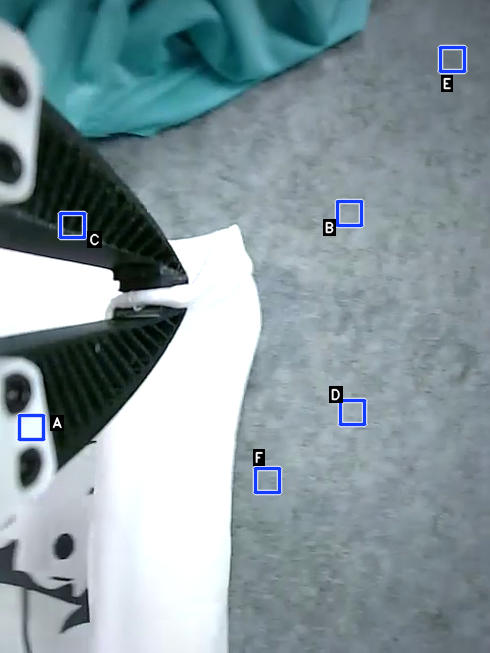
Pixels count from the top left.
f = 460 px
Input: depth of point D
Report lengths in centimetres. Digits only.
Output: 23.6
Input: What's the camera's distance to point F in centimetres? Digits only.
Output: 22.7
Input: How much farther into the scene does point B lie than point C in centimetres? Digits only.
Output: 14.9
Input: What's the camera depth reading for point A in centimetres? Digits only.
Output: 7.4
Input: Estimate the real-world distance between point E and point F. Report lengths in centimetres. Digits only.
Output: 24.1
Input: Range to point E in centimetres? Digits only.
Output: 25.0
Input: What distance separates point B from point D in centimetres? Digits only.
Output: 10.1
